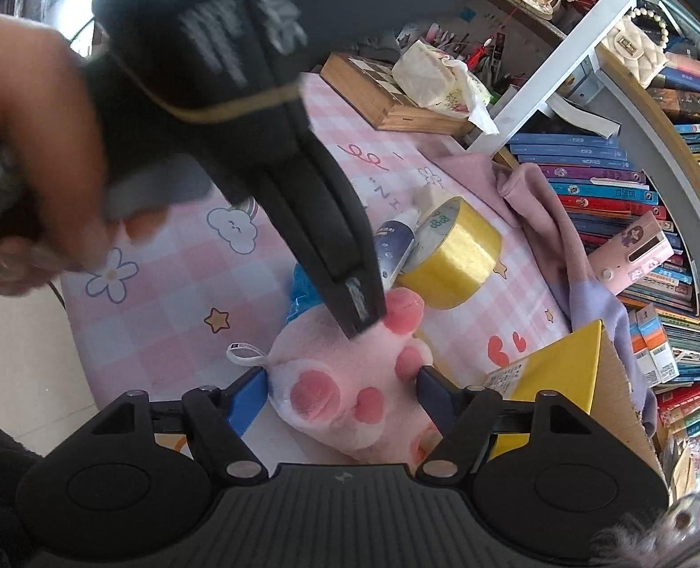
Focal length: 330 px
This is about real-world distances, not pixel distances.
The spot at (375, 505) and the spot at (305, 484): distance? Roughly is fine.
=> Looks like 13 mm.
the spot at (495, 166) further from lens than the spot at (375, 505)
=> Yep.
Depth estimate for the spot at (543, 105), please. Roughly is fine.
=> About 447 mm from the camera.
What's the depth to the spot at (259, 420)? Roughly is fine.
=> About 173 mm.
Give the range difference of the spot at (543, 168) relative to the spot at (147, 474). Roughly is fine.
=> It's 477 mm farther away.
